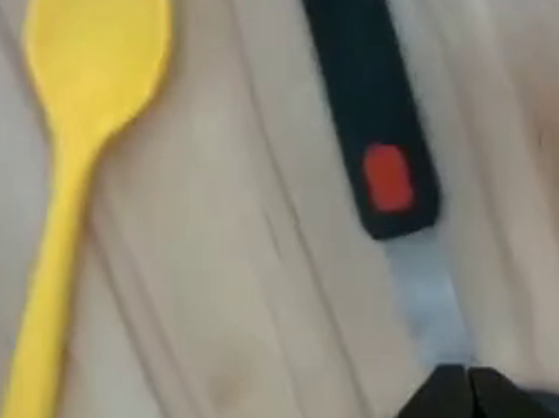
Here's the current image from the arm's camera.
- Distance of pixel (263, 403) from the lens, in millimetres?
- 255 mm
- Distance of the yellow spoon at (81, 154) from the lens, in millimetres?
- 243 mm
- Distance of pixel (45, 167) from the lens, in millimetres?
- 261 mm
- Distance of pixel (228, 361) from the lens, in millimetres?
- 256 mm
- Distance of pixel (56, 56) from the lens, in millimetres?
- 240 mm
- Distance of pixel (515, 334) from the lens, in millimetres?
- 229 mm
